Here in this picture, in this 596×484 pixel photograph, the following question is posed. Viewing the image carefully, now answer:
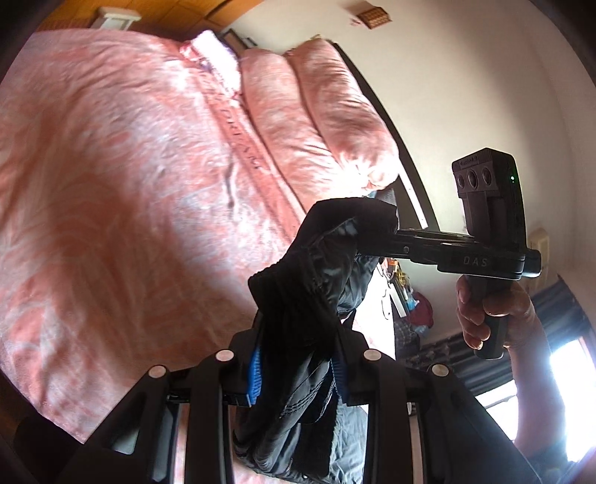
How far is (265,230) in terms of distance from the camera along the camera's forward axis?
47.8cm

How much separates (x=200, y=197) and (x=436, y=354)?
3.060 metres

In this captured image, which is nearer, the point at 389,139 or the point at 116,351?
the point at 116,351

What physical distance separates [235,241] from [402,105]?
189.6cm

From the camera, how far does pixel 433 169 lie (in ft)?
5.490

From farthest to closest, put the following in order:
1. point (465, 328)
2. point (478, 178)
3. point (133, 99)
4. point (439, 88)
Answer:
point (439, 88)
point (133, 99)
point (465, 328)
point (478, 178)

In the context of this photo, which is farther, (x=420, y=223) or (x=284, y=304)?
(x=420, y=223)

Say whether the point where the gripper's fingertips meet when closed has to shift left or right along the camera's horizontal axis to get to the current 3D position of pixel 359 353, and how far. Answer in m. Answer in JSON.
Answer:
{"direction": "right", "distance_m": 0.024}

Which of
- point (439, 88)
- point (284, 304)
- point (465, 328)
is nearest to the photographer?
point (284, 304)

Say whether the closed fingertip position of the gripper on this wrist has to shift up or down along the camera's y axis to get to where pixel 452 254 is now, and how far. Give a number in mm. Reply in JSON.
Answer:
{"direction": "up", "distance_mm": 34}

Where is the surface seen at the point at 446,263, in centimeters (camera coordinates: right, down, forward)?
(10.5, 0.7, 13.7)

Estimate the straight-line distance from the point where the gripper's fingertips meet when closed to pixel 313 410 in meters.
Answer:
0.088

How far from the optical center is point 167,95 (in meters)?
0.336

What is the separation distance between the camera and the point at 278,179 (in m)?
0.638

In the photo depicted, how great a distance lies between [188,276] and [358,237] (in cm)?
22.6

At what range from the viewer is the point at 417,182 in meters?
1.751

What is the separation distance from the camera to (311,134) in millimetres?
630

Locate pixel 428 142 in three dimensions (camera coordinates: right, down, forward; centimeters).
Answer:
(112.5, -95.7, 156.8)

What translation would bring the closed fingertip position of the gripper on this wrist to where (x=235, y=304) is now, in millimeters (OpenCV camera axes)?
(-95, 43, 203)

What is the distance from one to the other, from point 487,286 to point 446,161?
2029mm

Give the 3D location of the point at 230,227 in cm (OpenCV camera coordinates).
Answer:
(-11.8, -4.5, 38.9)

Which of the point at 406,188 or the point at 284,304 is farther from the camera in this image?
the point at 406,188

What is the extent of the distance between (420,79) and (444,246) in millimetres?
2086

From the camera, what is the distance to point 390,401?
0.173 ft

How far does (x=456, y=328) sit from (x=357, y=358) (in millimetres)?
3294

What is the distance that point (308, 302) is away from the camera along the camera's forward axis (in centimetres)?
9.8

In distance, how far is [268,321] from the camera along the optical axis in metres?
0.102
